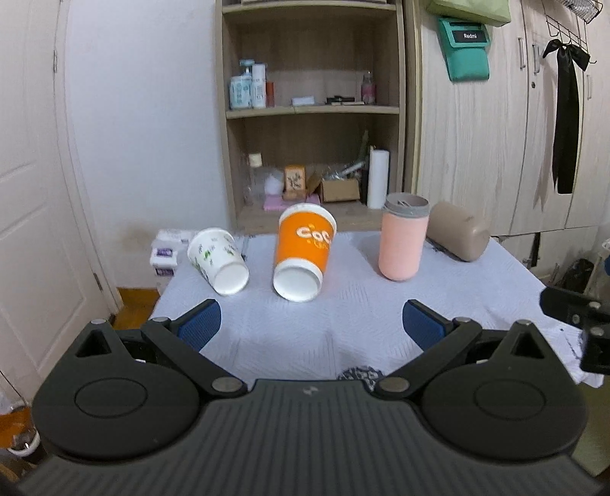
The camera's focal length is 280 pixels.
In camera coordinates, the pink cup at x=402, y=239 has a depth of 35.4 cm.
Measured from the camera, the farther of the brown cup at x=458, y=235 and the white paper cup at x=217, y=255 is the brown cup.
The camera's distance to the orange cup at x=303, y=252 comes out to 35.1 cm.
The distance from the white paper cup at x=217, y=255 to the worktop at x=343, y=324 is 18.2 cm.
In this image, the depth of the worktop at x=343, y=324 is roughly 31.8 cm.
